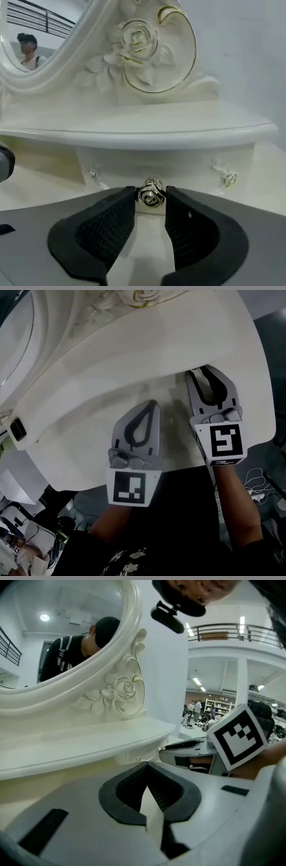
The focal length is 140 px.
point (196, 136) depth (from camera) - 9 cm
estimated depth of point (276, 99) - 17 cm
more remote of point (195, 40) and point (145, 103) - point (145, 103)
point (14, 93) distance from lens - 27 cm
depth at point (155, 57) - 17 cm
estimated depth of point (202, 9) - 14 cm
